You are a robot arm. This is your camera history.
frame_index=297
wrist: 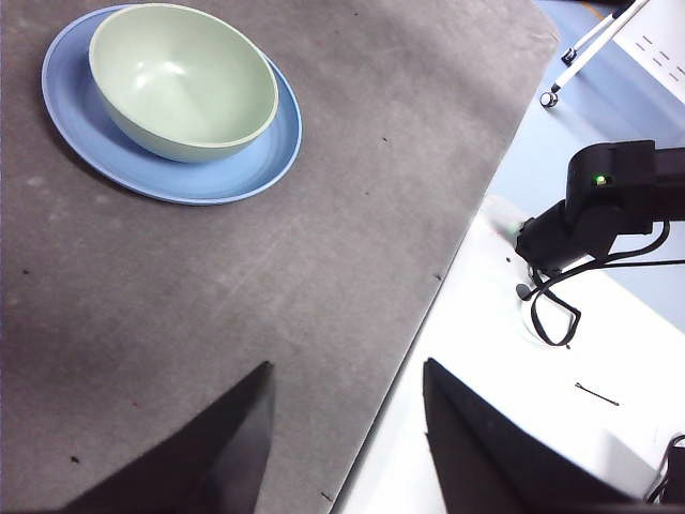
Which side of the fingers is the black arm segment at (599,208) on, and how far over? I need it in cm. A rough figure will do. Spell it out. Right twenty-one centimetres.
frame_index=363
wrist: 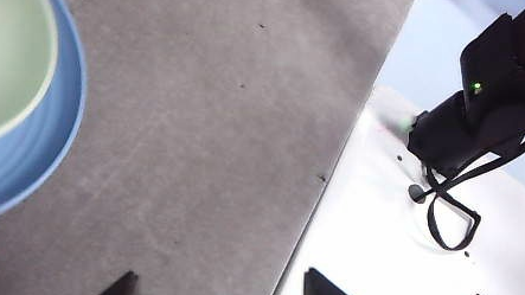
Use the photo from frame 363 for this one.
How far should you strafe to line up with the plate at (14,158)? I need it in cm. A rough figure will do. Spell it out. Left twelve centimetres.
